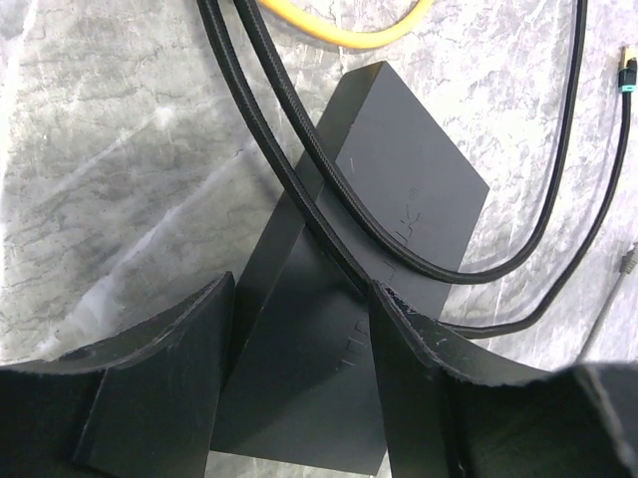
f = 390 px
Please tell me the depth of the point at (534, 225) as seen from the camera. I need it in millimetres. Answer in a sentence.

Looking through the camera, the point at (534, 225) is about 303 millimetres away.

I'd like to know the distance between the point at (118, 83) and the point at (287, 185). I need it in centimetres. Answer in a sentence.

As the crow flies, the point at (118, 83) to the point at (287, 185) is 6.4 centimetres.

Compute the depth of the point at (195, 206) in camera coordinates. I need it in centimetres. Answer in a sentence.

The camera is separated from the point at (195, 206) by 14.3 centimetres.

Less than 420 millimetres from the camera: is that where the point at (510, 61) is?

yes

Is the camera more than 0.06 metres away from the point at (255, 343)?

yes

